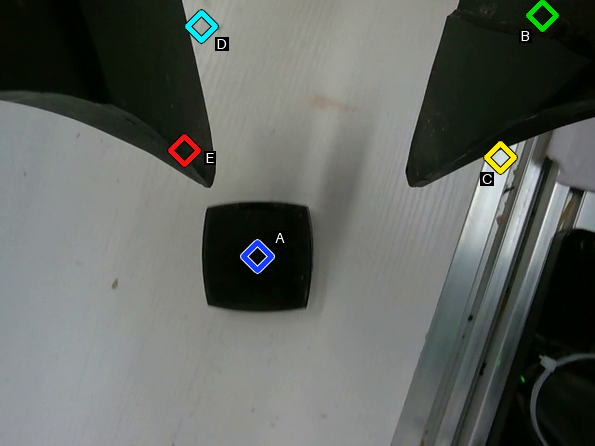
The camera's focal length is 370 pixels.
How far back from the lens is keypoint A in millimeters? The range from the camera to keypoint A is 215 mm.
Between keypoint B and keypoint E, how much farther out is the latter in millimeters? Keypoint E is farther from the camera than keypoint B by 39 mm.
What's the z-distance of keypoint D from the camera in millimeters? The range from the camera to keypoint D is 241 mm.
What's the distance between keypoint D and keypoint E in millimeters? Measured in 3D, the distance from keypoint D to keypoint E is 170 mm.
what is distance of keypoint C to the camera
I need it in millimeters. The photo places keypoint C at a depth of 227 mm.
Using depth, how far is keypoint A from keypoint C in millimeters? The segment joining keypoint A and keypoint C has a length of 163 mm.
